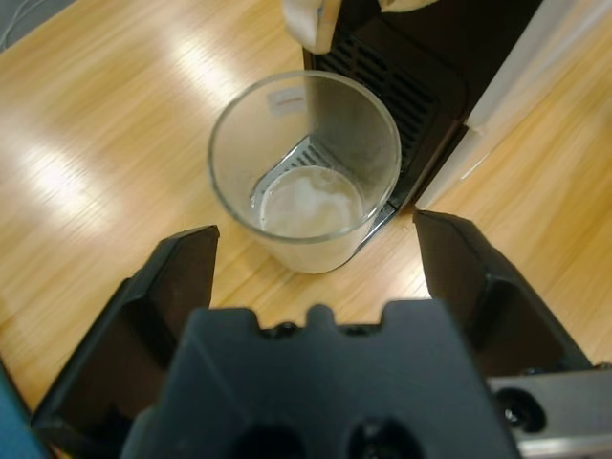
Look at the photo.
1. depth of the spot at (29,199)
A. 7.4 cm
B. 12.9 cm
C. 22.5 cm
C.
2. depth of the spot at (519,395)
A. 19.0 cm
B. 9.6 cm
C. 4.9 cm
C.
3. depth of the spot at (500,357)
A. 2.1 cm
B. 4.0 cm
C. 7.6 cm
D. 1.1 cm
C.
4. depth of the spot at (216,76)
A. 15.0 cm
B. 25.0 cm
B.
